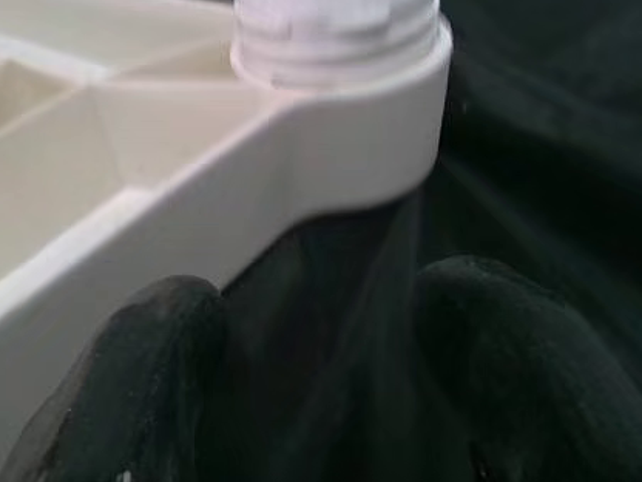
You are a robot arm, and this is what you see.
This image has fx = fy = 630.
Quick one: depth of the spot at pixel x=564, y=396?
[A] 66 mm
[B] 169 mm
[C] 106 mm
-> [A] 66 mm
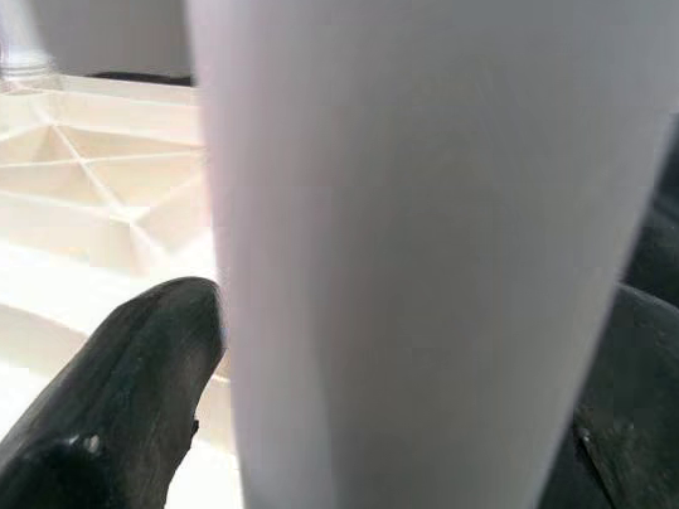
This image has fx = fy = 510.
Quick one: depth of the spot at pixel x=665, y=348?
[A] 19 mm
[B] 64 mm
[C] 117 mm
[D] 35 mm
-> [B] 64 mm
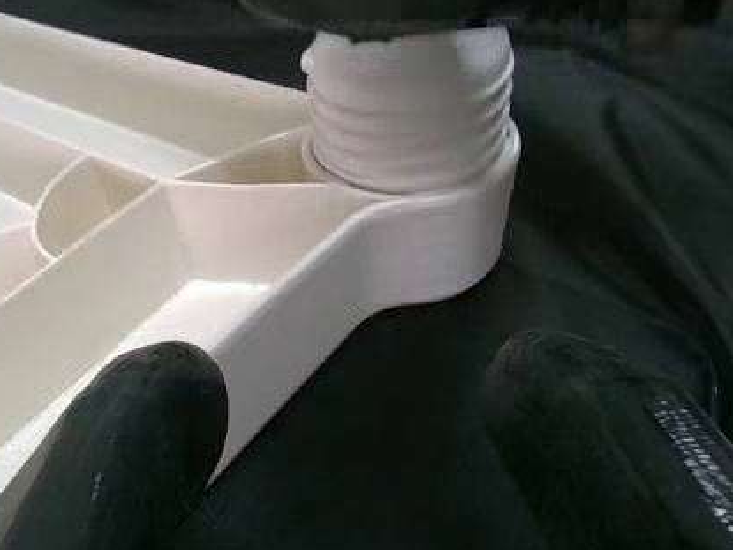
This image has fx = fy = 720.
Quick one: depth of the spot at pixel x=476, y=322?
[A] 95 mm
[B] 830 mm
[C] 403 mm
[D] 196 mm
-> [D] 196 mm
